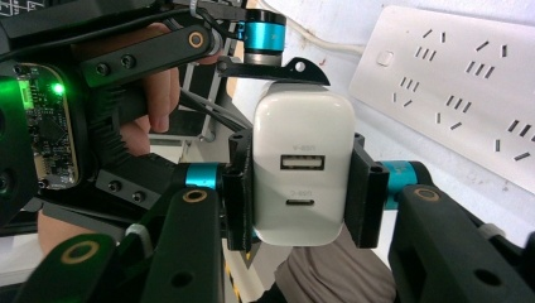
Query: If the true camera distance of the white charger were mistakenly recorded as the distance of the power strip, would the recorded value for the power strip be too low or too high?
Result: too low
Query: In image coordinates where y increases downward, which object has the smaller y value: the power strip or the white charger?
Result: the power strip
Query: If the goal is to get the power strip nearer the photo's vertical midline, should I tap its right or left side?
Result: right
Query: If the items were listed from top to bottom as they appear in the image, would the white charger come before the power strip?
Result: no
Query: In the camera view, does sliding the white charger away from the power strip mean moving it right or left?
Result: left
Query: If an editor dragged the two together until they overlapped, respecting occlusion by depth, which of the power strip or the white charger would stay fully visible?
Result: the white charger
